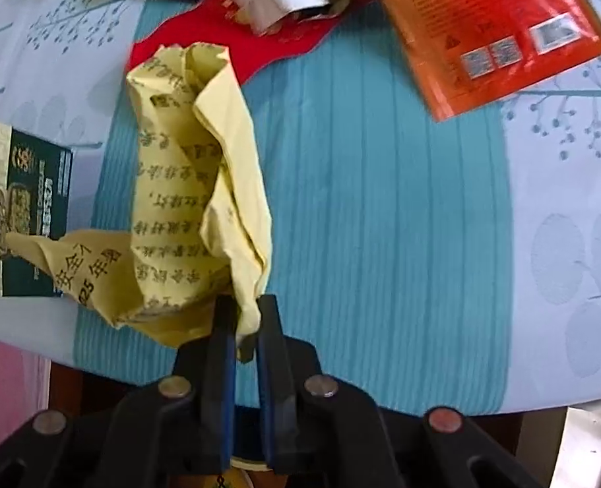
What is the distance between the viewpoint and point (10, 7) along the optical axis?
0.900ft

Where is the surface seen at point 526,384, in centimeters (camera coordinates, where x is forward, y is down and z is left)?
(16.7, 7.0, -11.1)

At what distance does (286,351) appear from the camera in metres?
0.09

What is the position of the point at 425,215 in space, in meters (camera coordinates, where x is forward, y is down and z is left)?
(0.188, -0.013, -0.060)

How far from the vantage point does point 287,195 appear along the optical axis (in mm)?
199

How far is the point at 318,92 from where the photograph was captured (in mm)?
206

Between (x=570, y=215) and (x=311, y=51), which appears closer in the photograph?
(x=570, y=215)

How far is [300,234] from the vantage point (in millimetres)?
195

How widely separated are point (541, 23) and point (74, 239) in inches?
9.02

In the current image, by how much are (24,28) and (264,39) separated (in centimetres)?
24.4

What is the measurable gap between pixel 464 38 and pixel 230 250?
165 mm

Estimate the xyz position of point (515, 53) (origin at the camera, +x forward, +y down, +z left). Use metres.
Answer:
(0.167, -0.091, -0.112)

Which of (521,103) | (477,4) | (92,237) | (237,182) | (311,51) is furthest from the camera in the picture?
(311,51)

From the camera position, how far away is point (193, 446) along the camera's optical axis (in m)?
0.07

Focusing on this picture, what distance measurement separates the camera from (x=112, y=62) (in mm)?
233

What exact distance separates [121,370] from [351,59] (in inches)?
8.41

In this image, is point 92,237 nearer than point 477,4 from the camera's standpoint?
Yes

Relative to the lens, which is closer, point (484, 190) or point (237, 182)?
point (237, 182)

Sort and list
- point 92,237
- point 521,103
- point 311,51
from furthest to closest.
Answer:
point 311,51 → point 521,103 → point 92,237

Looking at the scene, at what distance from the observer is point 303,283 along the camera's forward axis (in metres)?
0.19

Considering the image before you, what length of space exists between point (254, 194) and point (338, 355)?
112mm

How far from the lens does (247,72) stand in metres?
0.20

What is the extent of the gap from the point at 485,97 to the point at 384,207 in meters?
0.08
